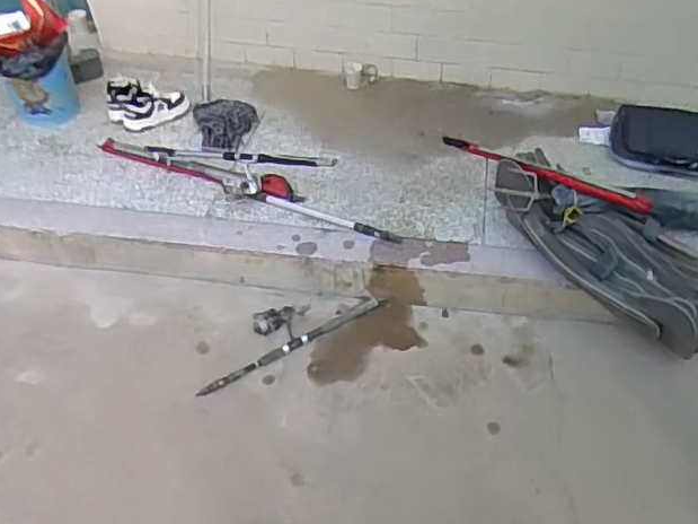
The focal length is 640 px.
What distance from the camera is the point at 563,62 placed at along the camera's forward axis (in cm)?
233.9

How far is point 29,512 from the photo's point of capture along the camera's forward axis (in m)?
1.475

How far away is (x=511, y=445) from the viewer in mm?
1490

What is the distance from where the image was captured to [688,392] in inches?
62.36

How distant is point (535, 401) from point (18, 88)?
1.878m

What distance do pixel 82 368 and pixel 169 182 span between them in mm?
613

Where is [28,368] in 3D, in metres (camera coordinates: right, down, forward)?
(-0.809, 0.277, 1.757)

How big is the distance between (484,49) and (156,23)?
1.270m

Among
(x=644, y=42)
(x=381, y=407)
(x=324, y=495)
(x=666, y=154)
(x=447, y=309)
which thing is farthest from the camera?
(x=644, y=42)

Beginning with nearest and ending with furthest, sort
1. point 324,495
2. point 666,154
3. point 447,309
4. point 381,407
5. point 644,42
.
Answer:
point 324,495 < point 381,407 < point 447,309 < point 666,154 < point 644,42

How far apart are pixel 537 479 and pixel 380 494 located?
1.199ft

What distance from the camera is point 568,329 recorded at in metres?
1.716

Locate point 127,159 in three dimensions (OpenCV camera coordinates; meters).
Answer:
(-0.680, -0.318, 2.135)

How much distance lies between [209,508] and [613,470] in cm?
92.9

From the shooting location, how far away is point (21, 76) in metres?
2.194

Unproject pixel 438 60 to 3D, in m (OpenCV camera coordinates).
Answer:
(0.352, -0.776, 2.467)

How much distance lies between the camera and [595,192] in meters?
1.661

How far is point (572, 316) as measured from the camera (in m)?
1.717

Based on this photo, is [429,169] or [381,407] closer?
[381,407]

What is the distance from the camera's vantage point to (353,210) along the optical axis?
6.348 feet

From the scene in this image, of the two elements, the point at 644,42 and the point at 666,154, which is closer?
the point at 666,154

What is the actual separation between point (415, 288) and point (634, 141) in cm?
96.6

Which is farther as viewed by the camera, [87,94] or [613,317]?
[87,94]
